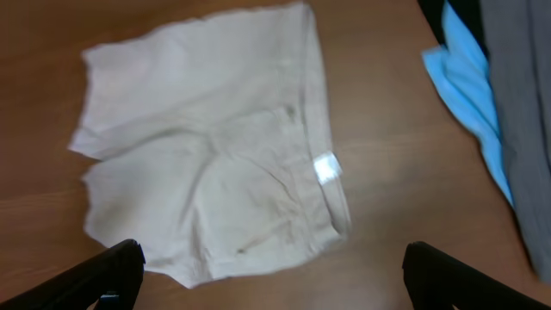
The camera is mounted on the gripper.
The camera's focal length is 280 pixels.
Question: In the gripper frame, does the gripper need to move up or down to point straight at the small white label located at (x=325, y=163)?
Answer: Move the gripper down.

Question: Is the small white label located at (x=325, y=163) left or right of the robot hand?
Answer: That's right.

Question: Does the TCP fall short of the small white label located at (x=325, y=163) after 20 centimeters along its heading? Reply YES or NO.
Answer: YES.

